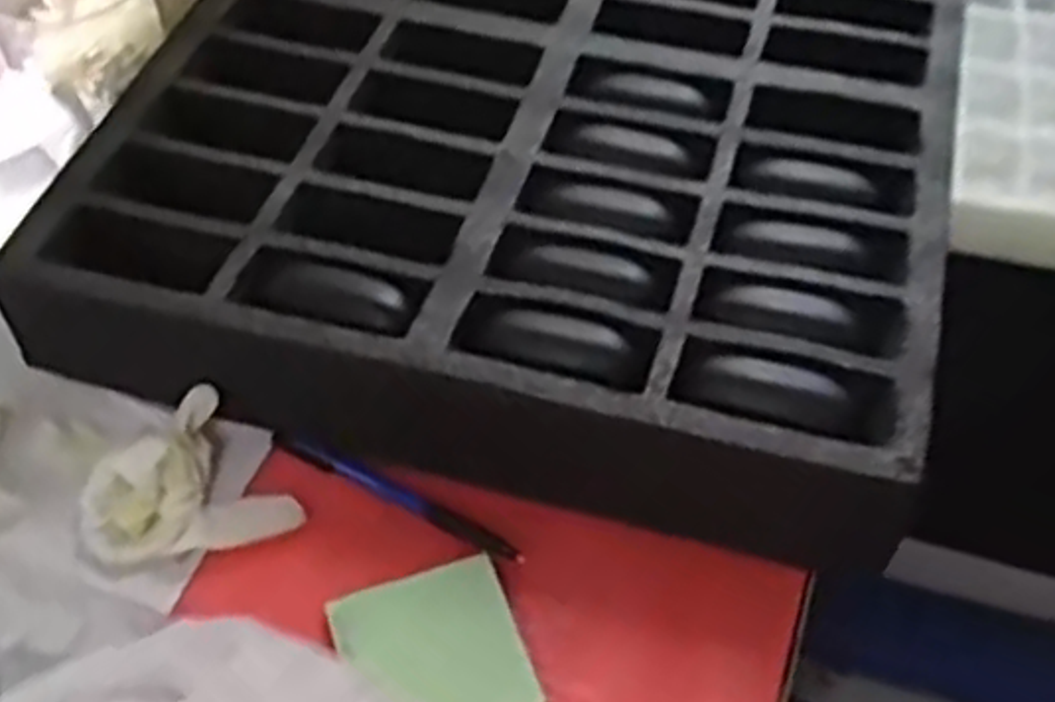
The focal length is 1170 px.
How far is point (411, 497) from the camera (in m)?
0.55
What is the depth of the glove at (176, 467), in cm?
54.6
